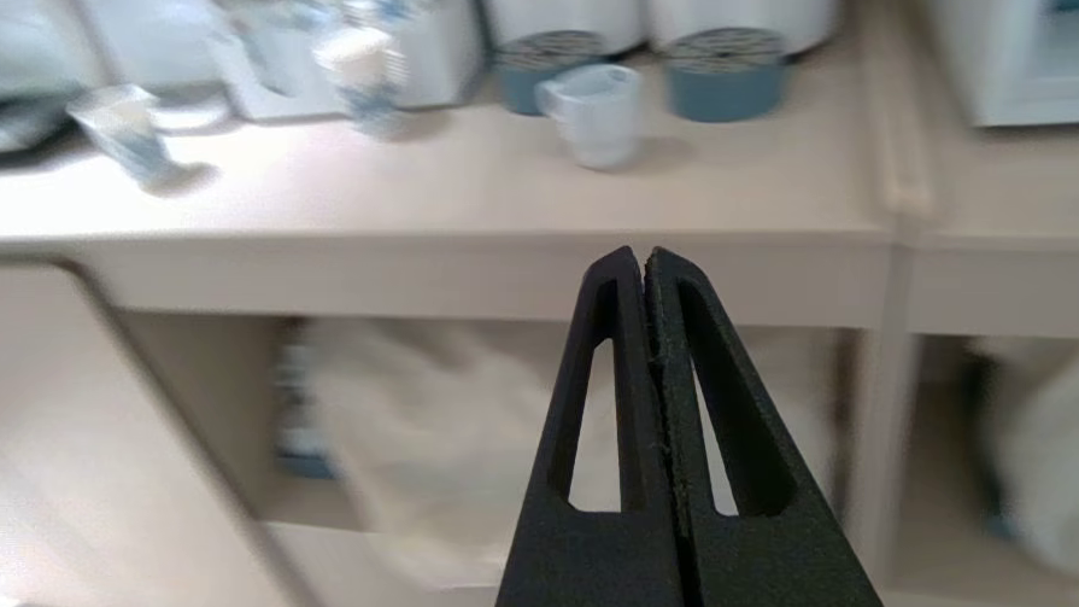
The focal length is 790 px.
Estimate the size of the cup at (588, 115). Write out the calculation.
Physical span ≈ 9.7 cm
Opposite edges: (588, 65), (588, 167)
Span in pixels = 167 − 65 = 102 px
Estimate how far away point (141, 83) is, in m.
1.05
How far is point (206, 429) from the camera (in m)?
1.03
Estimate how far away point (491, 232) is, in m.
0.67
